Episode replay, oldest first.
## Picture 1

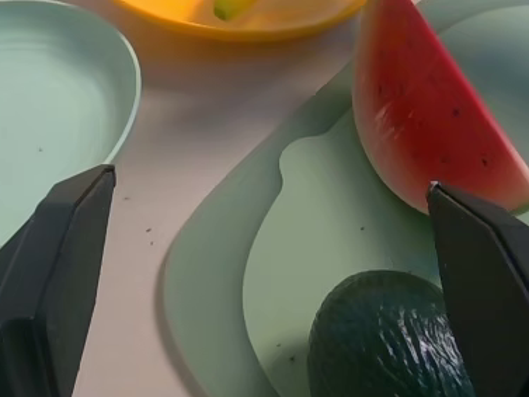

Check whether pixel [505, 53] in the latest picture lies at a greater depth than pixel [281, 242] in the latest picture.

Yes

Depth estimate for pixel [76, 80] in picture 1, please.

Roughly 308 mm

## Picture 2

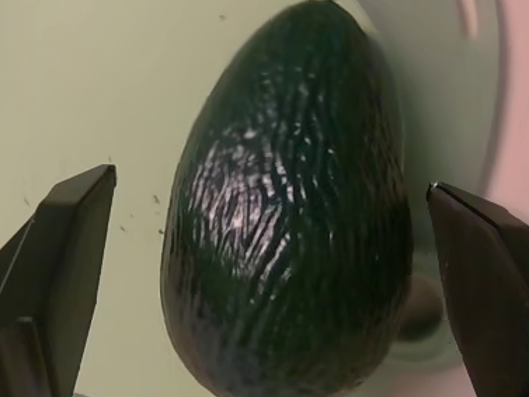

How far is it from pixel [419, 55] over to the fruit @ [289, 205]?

Roughly 71 mm

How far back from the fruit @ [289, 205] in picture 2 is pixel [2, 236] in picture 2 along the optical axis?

Roughly 98 mm

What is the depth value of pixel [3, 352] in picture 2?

Roughly 77 mm

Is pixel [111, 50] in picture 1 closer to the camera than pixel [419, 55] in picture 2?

No

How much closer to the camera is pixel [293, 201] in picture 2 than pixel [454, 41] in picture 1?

223 mm

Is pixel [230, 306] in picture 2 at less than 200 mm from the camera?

Yes

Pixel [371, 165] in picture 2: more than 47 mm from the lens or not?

Yes

